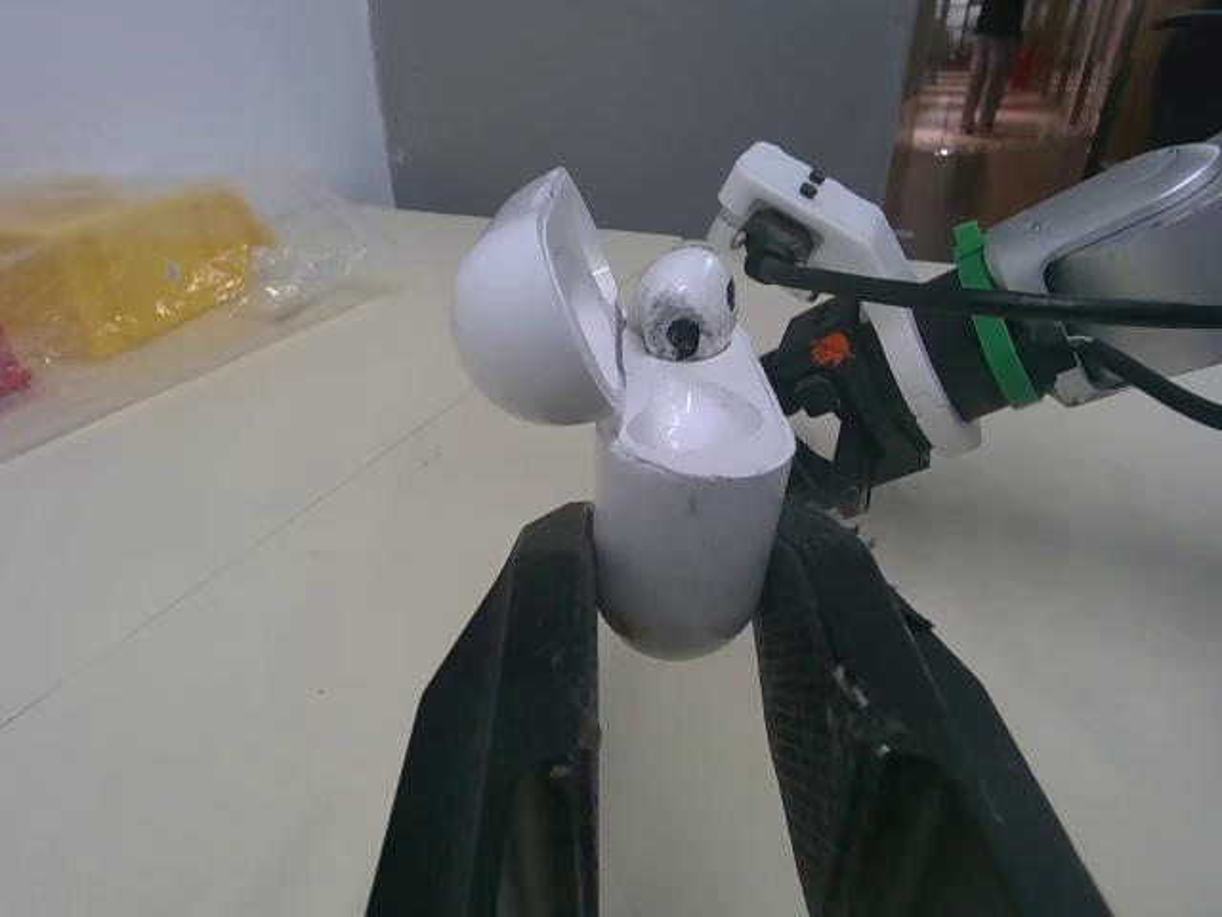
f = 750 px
The earbud at pixel (690,310): how wide? Answer in m. Just the number.
Answer: 0.011
Based on this photo, what's the distance between the lid at pixel (537,314) and the earbud at pixel (690,310)? Answer in m. Just the number.
Answer: 0.019
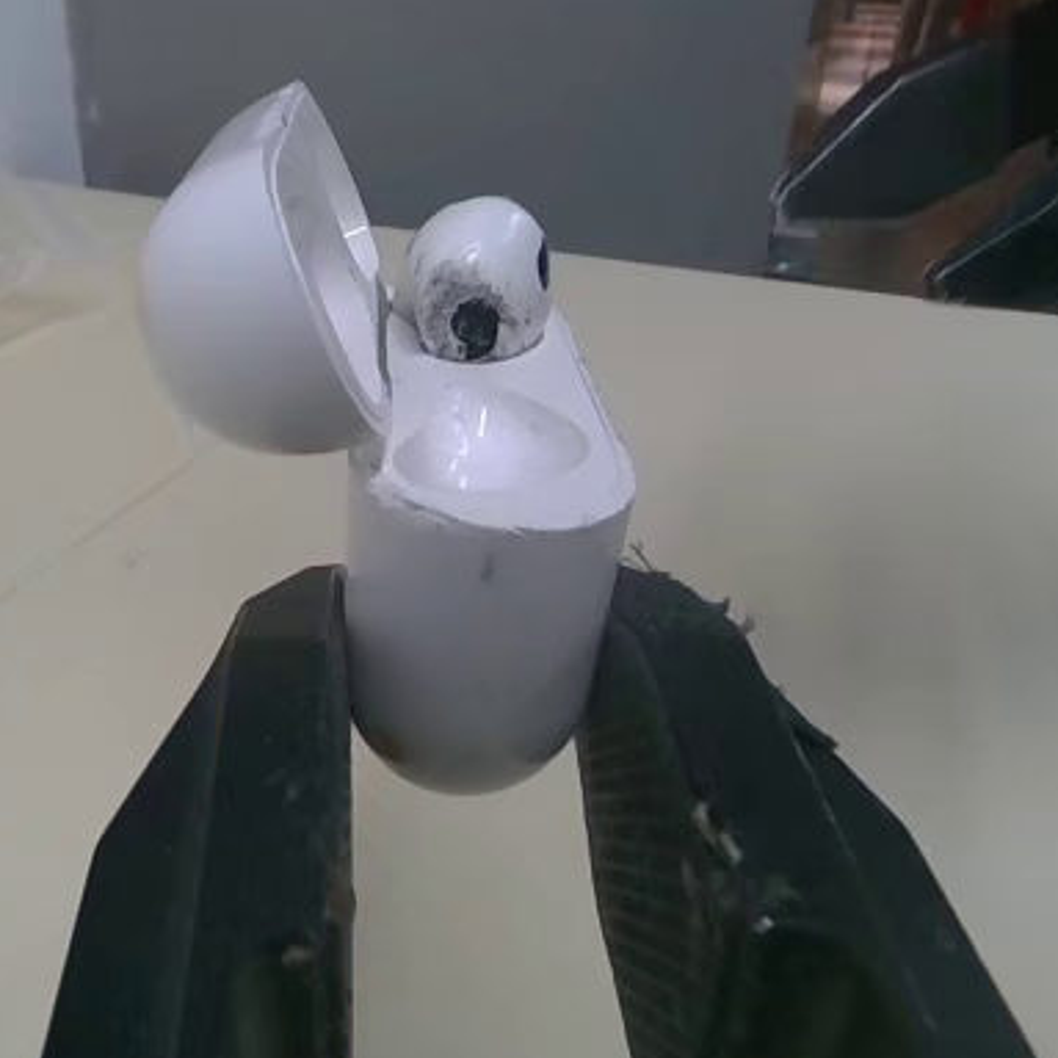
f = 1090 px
Based on this photo, what's the distance between the lid at pixel (263,294) and the earbud at pixel (476,261)? Answer in m. Just the number.
Answer: 0.017
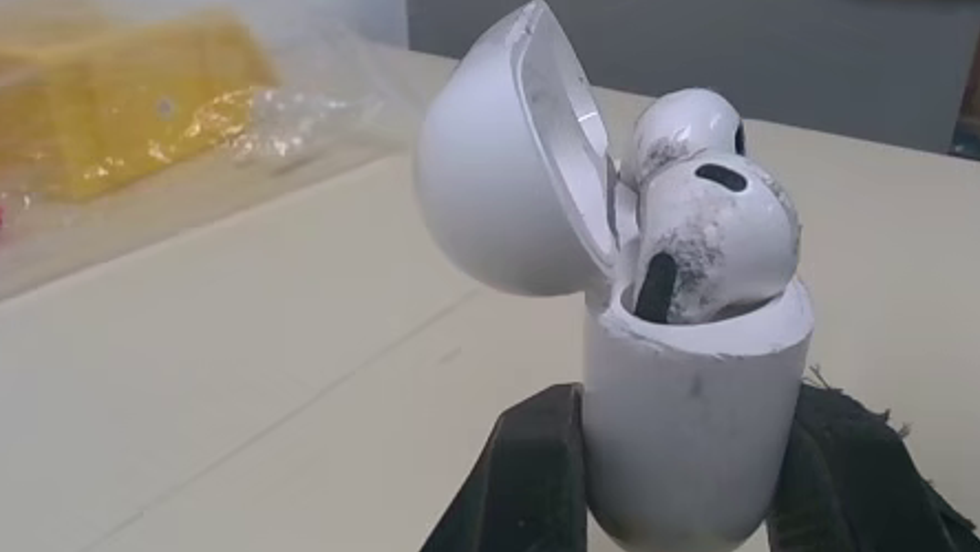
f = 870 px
Based on this photo, what's the distance between the earbud at pixel (718,255) and the lid at pixel (510,151)? Answer in m. Just the number.
Answer: 0.019
